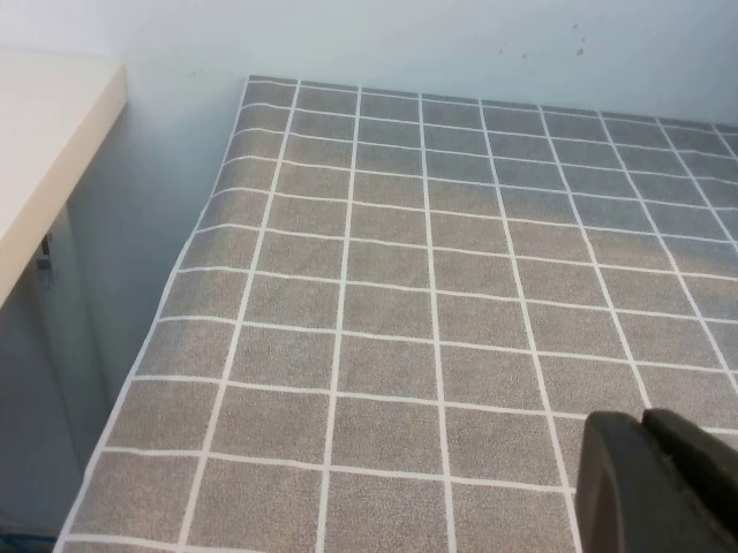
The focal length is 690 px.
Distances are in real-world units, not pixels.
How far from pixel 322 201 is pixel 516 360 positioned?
0.561ft

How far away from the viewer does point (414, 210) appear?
45.3 cm

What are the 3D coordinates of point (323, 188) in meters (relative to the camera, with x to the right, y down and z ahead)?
(-0.027, -0.065, 0.464)

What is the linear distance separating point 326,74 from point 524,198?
0.694ft

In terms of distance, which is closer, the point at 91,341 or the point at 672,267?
the point at 672,267

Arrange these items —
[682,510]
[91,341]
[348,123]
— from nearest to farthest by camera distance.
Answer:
[682,510], [348,123], [91,341]

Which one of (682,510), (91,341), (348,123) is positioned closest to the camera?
(682,510)

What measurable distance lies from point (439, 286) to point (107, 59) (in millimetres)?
369

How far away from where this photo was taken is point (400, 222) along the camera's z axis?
1.443ft

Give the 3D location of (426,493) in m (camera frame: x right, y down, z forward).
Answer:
(0.025, 0.086, 0.287)

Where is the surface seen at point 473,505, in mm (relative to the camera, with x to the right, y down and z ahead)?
(44, 90, 285)

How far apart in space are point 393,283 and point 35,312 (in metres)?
0.41

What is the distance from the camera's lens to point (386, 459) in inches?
11.77

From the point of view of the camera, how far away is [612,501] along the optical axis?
0.296 feet

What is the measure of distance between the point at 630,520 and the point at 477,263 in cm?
34.0

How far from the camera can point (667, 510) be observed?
8.0 centimetres

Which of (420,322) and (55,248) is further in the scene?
(55,248)

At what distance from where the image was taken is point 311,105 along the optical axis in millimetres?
557

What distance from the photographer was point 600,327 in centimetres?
37.8

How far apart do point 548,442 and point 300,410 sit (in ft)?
0.37

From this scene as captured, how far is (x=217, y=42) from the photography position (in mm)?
569

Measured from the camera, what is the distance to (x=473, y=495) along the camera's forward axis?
0.948 feet
